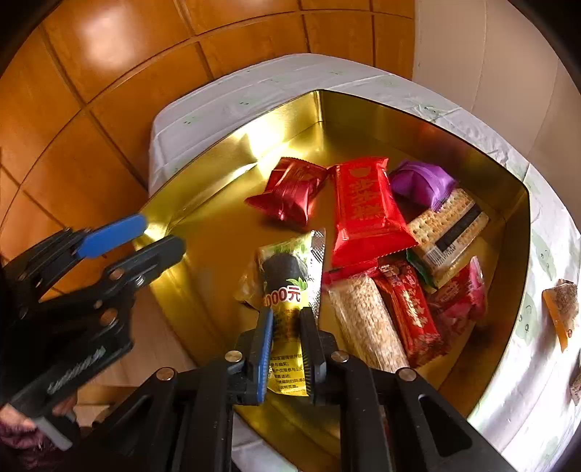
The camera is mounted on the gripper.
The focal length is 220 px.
1. Is the surface at (471, 246) less than 8.5 cm away from where the picture was taken? Yes or no?
No.
2. Please tell me the depth of the surface at (295, 134) as seen from the camera. Answer in centimeters. Digits only.
25.2
3. What's the distance to the surface at (468, 186) from the camera position, in centimeters? Digits only.
16.8
4. Compared to the surface at (275, 313), how much farther from the lens is the surface at (446, 105), in centimeters? Digits only.
12.9
